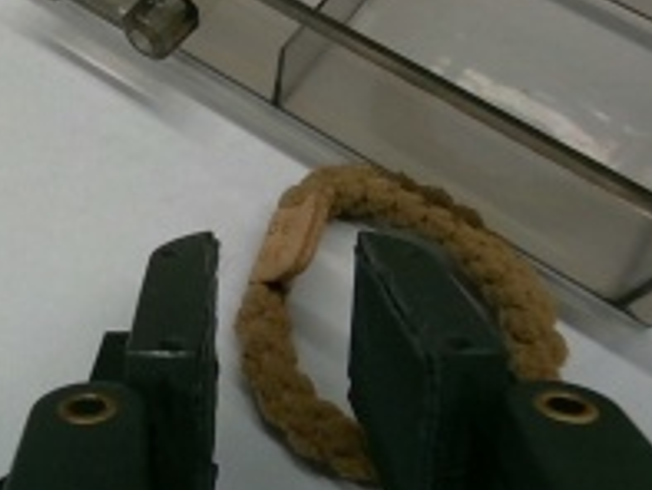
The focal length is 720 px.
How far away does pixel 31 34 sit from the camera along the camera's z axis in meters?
0.143

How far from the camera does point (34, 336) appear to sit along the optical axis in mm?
117

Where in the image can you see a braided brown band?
(273, 359)

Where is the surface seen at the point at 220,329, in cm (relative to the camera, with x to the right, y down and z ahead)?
(-1.8, 1.4, 12.2)

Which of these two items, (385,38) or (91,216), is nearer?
(91,216)

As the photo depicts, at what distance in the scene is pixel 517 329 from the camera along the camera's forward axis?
4.75 inches

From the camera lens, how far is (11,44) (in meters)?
0.141

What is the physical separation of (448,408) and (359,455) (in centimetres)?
4.3

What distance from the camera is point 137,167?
0.133 m

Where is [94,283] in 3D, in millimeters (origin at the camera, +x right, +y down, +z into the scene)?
(-41, 7, 122)

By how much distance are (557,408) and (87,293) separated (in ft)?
0.267

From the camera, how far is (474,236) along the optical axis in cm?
12.9

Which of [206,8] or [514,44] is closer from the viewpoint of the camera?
[206,8]

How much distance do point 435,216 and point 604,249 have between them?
27mm

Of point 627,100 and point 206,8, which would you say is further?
point 627,100

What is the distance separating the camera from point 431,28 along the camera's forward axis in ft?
0.518

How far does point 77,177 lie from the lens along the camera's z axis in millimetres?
131

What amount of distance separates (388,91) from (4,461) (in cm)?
8.6
